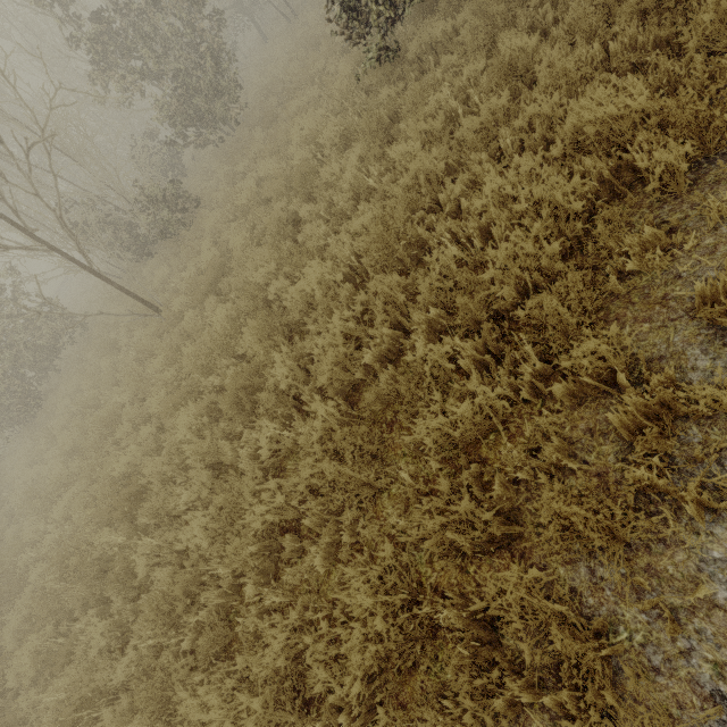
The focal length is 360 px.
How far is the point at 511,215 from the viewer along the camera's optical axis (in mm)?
3684

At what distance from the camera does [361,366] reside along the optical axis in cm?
432

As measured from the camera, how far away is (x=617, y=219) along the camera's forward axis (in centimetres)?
303

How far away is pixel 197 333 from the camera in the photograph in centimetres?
778

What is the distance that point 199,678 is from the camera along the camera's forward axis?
11.7 ft

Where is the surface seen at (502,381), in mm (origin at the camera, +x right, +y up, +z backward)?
(1104, -140, -2883)

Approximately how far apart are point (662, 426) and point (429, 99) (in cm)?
550

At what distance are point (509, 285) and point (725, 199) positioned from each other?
1.57m

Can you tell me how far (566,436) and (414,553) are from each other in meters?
1.59

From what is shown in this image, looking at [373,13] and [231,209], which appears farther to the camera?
[231,209]

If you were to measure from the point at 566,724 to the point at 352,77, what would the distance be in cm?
1051

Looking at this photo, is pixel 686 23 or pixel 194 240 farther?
pixel 194 240

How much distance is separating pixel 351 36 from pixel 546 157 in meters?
5.31

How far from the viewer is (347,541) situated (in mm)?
3412

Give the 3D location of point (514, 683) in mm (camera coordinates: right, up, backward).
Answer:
(883, -1876, -2133)

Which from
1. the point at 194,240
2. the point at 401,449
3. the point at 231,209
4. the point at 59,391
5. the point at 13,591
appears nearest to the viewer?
the point at 401,449

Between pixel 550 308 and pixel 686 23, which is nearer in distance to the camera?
pixel 550 308

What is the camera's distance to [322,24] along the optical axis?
1357cm

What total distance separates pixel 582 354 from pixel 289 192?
7.95 meters

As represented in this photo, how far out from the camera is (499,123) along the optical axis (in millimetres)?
4602

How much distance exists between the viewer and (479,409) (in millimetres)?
3064

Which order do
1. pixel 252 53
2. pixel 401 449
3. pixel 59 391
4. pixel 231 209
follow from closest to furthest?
pixel 401 449 → pixel 231 209 → pixel 59 391 → pixel 252 53

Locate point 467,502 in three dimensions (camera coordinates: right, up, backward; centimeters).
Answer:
(69, -92, -240)
